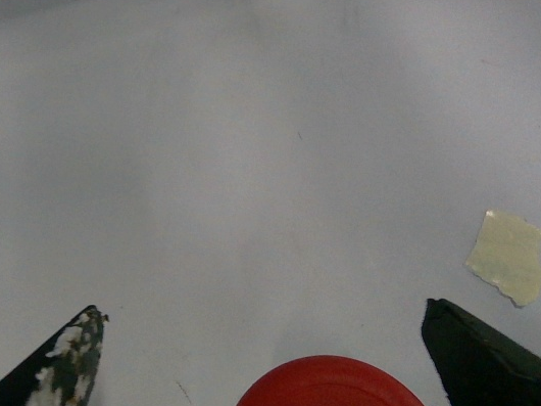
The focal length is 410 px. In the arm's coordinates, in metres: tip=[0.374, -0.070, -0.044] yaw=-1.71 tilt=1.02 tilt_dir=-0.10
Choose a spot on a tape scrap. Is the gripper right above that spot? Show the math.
Tape scrap: pixel (508, 257)
Going straight down, the gripper lands at: (270, 355)
Gap right in the picture ≈ 0.090 m
Gap up in the picture ≈ 0.033 m
Picture right, in the arm's axes = (cos(yaw), sin(yaw)) = (cos(-1.71), sin(-1.71)) = (-0.139, -0.990)
Picture up, in the arm's axes = (-sin(yaw), cos(yaw)) = (0.990, -0.139)
Move = gap right × picture right + gap up × picture up = 0.090 × (-0.139, -0.990) + 0.033 × (0.990, -0.139) = (0.020, -0.094) m
Target = tip + move = (0.374, -0.070) + (0.020, -0.094) = (0.394, -0.164) m
Distance to move = √(0.020² + (-0.094)²) = 0.096 m
Lined up (within 0.02 m)? 0.096 ≥ 0.02, so no
